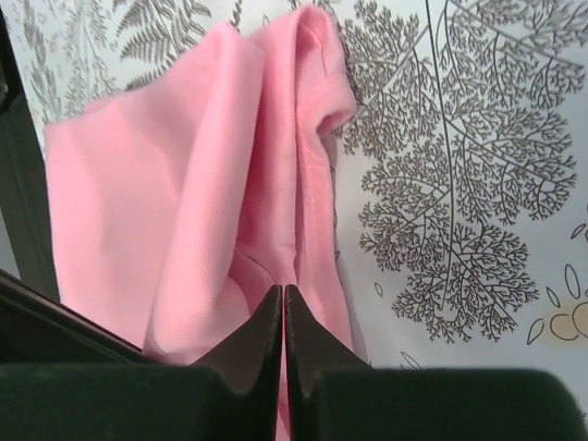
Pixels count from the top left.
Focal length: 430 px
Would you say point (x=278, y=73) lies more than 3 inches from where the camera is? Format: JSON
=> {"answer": true}
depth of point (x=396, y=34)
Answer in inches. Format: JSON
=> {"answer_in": 5.6}
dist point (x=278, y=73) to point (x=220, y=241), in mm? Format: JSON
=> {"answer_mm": 63}
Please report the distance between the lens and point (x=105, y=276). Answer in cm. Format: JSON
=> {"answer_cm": 22.7}
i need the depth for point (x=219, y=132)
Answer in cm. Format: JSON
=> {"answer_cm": 14.3}
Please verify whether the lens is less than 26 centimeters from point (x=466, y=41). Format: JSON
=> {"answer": true}
